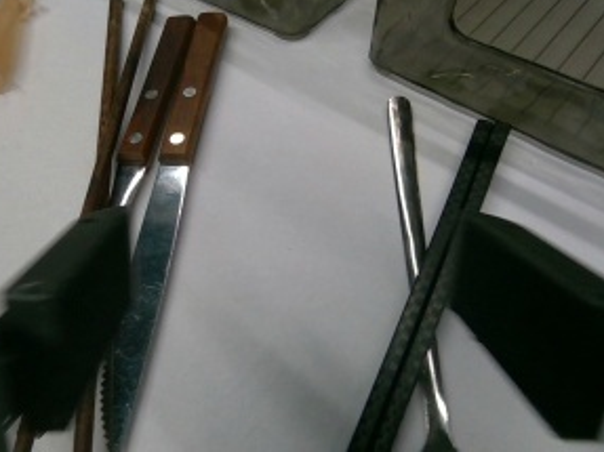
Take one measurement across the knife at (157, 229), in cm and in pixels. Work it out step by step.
Real size ≈ 1.3 cm
Edges: (142, 226), (175, 234)
Size in pixels = √((175 − 142)² + (234 − 226)²) = 34 px
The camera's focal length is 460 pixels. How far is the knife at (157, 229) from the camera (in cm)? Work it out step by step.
Distance from the camera = focal length × real size ÷ size in pixels = 460 × 1.3 ÷ 34 = 17.6 cm
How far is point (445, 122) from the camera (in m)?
0.192
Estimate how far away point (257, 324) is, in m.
0.148
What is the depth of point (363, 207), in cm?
17.0
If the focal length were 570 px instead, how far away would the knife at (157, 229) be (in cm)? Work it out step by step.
Distance from the camera = focal length × real size ÷ size in pixels = 570 × 1.3 ÷ 34 = 21.8 cm
